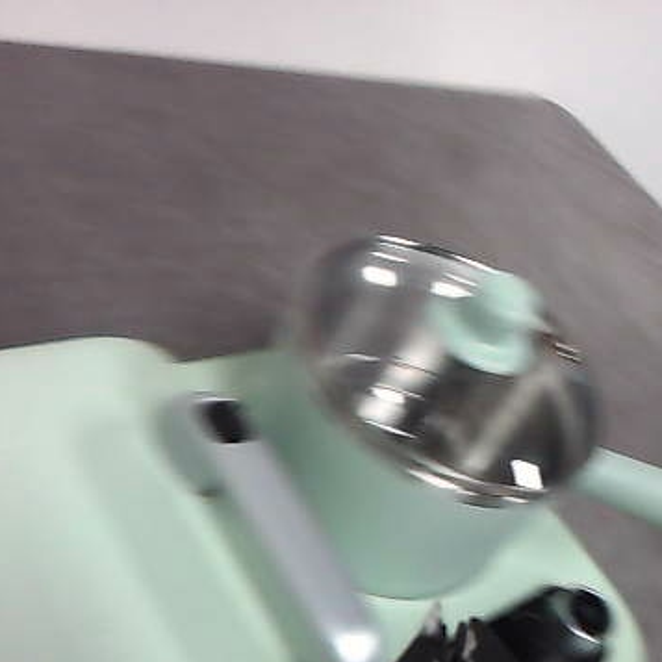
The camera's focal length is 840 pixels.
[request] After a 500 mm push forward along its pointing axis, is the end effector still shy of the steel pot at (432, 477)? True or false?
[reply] False
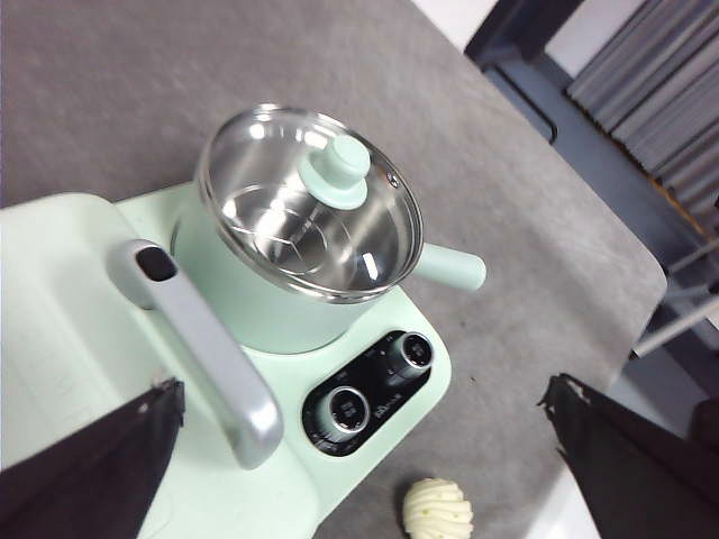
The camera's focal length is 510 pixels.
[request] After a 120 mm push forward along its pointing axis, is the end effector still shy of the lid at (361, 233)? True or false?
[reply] True
